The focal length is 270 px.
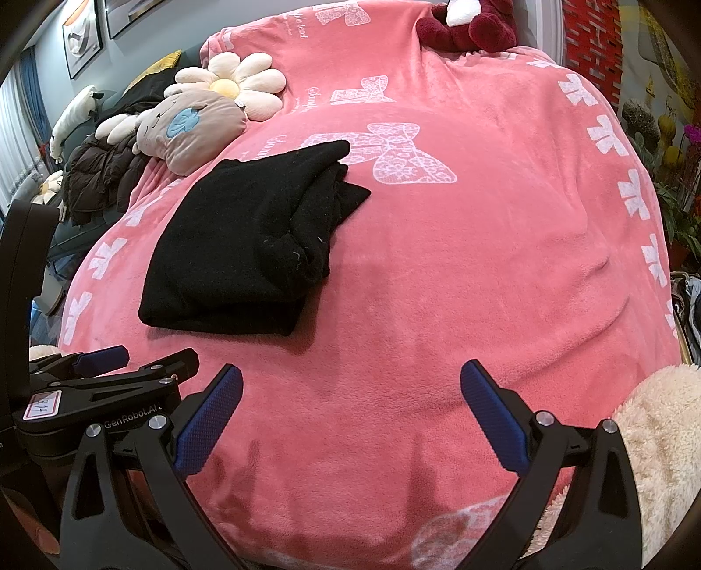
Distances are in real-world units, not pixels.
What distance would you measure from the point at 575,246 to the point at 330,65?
1.096 m

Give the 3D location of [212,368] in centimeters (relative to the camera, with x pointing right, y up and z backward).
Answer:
(-11.2, -6.9, -19.3)

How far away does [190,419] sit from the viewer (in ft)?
0.216

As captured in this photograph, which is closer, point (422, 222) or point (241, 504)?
point (241, 504)

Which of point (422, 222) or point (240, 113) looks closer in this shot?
point (422, 222)

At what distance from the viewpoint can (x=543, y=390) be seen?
0.495 ft

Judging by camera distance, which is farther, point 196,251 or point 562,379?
point 196,251

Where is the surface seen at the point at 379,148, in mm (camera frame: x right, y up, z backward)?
(44, 208, -375)

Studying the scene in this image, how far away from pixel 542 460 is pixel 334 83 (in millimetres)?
1169

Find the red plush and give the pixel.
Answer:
(469, 26)

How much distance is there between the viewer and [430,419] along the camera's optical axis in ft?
0.505

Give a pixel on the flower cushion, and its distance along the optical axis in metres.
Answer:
(246, 86), 0.824 metres

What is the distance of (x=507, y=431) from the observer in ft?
0.207

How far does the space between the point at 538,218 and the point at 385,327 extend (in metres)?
0.242

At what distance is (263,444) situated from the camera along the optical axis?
0.153m

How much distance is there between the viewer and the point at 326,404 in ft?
0.544

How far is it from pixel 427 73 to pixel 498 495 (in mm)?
1130

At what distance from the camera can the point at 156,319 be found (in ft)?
0.681

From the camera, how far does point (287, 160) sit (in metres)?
0.249

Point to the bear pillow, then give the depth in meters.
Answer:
(192, 127), 0.561 meters
